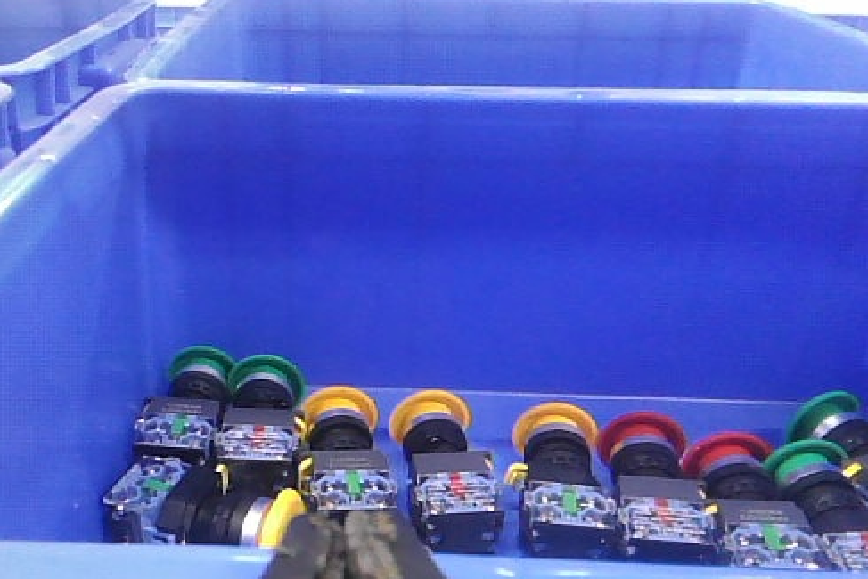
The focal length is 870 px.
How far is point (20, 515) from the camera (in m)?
0.275
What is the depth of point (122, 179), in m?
0.380
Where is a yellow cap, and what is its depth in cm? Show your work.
Position in the image: (434, 401)
Edge pixels: (391, 419), (466, 404)
Size in the image = √((466 − 391)² + (419 − 404)²) = 76 px
Actual size ≈ 3.6 cm
Distance from the camera = focal length × actual size ÷ size in the image = 870 × 3.6 ÷ 76 = 41.2 cm
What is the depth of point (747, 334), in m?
0.452
